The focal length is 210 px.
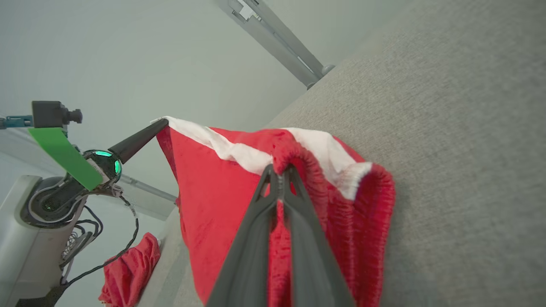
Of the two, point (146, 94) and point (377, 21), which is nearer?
point (377, 21)

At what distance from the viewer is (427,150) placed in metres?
0.118

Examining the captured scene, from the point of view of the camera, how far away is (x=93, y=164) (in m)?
0.216

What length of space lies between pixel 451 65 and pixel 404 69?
0.035m

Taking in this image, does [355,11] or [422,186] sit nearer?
[422,186]

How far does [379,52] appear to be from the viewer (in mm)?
204

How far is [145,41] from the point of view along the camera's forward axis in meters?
0.527

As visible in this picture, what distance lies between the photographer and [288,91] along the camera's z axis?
58.8cm

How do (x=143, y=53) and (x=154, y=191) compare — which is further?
(x=154, y=191)

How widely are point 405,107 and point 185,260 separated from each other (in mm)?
335

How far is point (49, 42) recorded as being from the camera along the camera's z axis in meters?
0.542

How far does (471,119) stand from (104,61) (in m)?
0.782

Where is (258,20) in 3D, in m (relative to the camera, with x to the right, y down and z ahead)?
(-0.031, -0.298, 0.470)

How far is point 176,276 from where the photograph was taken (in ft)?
1.003

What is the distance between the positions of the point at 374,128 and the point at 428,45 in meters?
0.078

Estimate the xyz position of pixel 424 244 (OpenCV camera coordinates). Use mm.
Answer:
(72, 43, 97)

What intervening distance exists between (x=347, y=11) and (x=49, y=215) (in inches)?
23.13

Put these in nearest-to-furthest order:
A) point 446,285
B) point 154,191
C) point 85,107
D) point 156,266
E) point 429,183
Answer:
point 446,285, point 429,183, point 156,266, point 85,107, point 154,191

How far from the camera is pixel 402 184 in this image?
11.9 centimetres

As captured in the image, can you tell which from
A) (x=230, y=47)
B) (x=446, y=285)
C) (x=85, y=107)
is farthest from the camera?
(x=85, y=107)

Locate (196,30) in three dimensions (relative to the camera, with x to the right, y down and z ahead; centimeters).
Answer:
(-18.2, -29.3, 49.9)

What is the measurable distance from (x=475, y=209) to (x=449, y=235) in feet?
0.051

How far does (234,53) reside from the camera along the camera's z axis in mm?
529
